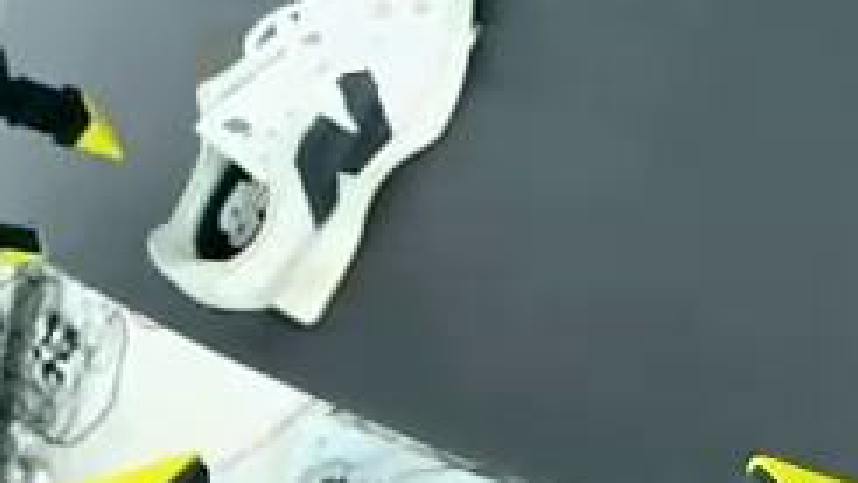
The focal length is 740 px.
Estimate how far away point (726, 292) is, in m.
0.395
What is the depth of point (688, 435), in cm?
38.9
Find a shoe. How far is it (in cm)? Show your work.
Pixel: (348, 82)
Endpoints: (238, 60), (399, 167)
Size in the image = √((399 - 238)² + (167 - 60)²) = 193 px
Physical size ≈ 12.3 cm
Distance = focal length × physical size / size in the image = 740 × 12.3 / 193 = 47.2 cm
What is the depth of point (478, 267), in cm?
45.9
